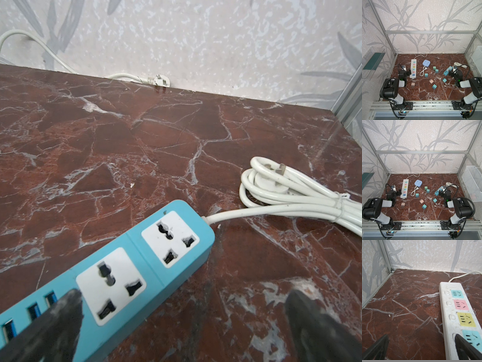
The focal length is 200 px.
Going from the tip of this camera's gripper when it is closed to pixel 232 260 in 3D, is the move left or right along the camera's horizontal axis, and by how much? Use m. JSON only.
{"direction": "right", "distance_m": 0.048}

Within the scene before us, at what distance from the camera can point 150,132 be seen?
0.29 m

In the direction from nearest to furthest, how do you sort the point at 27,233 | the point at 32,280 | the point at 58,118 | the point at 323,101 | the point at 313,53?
1. the point at 32,280
2. the point at 27,233
3. the point at 58,118
4. the point at 313,53
5. the point at 323,101

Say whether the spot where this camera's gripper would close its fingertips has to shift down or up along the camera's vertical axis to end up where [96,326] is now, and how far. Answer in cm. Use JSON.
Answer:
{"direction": "down", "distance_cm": 2.8}

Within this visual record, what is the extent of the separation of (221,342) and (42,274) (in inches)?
5.58

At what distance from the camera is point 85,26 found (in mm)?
369

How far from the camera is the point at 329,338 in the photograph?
0.218 ft

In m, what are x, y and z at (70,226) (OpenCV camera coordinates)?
(-0.101, 0.039, 0.187)

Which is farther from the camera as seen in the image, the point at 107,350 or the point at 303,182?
the point at 303,182

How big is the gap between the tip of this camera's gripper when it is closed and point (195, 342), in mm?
74

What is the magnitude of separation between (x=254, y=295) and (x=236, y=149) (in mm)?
179

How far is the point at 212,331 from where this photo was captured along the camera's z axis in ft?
0.48

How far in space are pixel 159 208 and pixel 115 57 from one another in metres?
0.33

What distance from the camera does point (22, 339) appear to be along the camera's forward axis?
2.60 inches

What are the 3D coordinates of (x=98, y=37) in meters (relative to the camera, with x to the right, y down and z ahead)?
(-0.151, -0.248, 0.378)

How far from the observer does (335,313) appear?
0.17 metres

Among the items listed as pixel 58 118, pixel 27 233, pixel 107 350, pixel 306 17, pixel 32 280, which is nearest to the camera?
pixel 107 350

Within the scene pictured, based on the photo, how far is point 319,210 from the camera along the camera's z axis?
0.20 m

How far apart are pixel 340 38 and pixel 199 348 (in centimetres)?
48.5

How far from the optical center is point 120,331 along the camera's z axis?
123 mm

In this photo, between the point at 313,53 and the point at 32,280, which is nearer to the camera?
the point at 32,280

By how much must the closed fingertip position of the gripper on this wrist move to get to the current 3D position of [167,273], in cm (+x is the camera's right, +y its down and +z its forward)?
(-0.8, 0.8, 4.6)

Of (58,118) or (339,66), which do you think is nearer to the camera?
(58,118)

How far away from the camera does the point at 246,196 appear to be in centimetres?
22.5

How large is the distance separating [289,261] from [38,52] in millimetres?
530

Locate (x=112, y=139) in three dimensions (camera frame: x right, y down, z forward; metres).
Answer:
(-0.092, -0.052, 0.275)

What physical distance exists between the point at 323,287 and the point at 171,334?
0.448 feet
